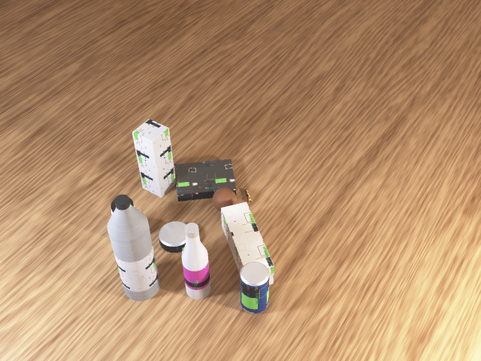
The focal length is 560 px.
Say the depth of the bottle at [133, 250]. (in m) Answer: Roughly 1.22 m.
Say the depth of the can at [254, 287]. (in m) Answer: Roughly 1.24 m.
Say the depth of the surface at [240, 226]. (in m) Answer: Roughly 1.42 m.
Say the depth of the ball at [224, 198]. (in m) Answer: Roughly 1.50 m.
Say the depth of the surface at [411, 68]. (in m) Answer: Roughly 2.03 m.
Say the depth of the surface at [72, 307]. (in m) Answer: Roughly 1.34 m.
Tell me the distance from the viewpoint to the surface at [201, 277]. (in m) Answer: Roughly 1.29 m.
